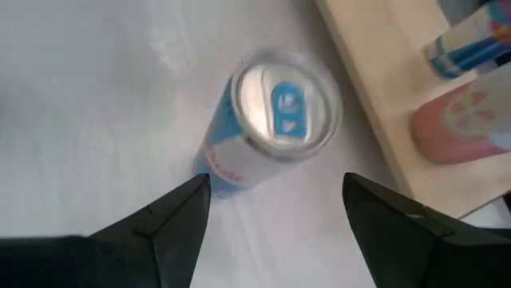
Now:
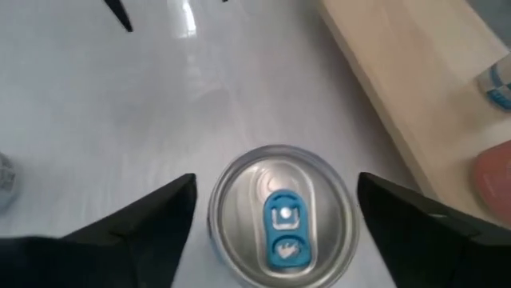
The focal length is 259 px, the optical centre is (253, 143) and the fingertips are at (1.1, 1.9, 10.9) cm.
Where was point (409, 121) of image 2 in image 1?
[370, 76]
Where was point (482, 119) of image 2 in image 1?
[425, 83]
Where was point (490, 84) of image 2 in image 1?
[435, 52]
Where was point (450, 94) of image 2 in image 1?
[404, 59]
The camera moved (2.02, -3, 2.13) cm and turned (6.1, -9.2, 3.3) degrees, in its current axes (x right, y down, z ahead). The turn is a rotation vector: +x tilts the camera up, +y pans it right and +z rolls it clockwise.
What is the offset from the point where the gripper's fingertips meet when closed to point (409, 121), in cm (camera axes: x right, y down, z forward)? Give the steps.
In image 1: (370, 76)
Lens distortion: small
Without the rotation = (370, 76) rotated by (-6.1, 9.2, -3.3) degrees = (417, 92)
Disparity in y = 92 - 121 = -29 px
Pixels from centre = 92 - 143 = -51 px
Depth = (focal length × move down - pixels from centre × move ahead) / disparity = (259 × (-3) - (-51) × 2.13) / (-29) = (-777 - (-108.63)) / (-29) = -668.37 / (-29) = 23.0 cm
Right of the camera = (x - centre x) × depth / focal length = (409 - 253) × 23.0 / 259 = 13.9 cm
Down from the camera = (y - centre y) × depth / focal length = (121 - 143) × 23.0 / 259 = -2.0 cm
Offset = (right, down, depth) - fingertips = (13.9, -2.0, 23.0) - (1.1, 1.9, 10.9) = (12.8, -3.9, 12.1) cm
Would closing now pinch that exact spot? no
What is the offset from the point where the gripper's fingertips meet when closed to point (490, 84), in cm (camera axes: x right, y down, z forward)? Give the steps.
In image 1: (435, 52)
Lens distortion: small
Without the rotation = (435, 52) rotated by (-6.1, 9.2, -3.3) degrees = (491, 59)
Disparity in y = 59 - 84 = -25 px
Pixels from centre = 59 - 143 = -84 px
Depth = (focal length × move down - pixels from centre × move ahead) / disparity = (259 × (-3) - (-84) × 2.13) / (-25) = (-777 - (-178.92)) / (-25) = -598.08 / (-25) = 23.9 cm
Right of the camera ≈ 22.1 cm
Down from the camera ≈ -5.5 cm
Offset = (right, down, depth) - fingertips = (22.1, -5.5, 23.9) - (1.1, 1.9, 10.9) = (21.0, -7.4, 13.0) cm
Would closing now pinch that exact spot? no
